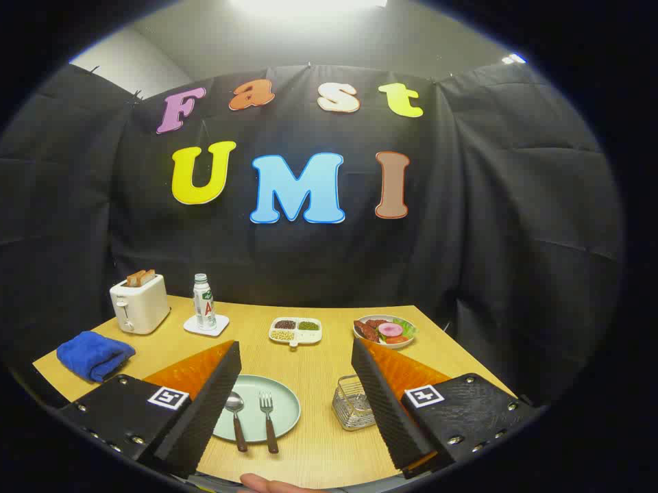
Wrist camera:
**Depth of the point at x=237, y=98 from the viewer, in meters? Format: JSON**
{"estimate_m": 0.554}

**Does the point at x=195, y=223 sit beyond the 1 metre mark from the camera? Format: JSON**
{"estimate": false}

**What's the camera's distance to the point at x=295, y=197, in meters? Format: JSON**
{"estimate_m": 0.605}

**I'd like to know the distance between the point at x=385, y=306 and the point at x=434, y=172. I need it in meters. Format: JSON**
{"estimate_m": 0.510}

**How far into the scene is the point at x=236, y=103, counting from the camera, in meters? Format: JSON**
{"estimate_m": 0.558}

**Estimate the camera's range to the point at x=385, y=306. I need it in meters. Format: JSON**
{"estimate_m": 0.677}

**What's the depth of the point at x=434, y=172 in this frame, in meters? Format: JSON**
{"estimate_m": 0.621}

